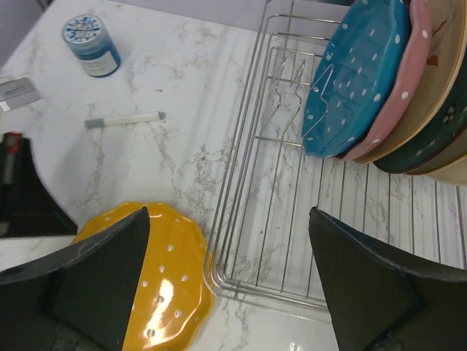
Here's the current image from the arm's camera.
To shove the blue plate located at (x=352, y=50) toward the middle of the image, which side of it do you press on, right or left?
Right.

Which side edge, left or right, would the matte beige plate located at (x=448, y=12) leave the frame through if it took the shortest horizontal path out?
Right.

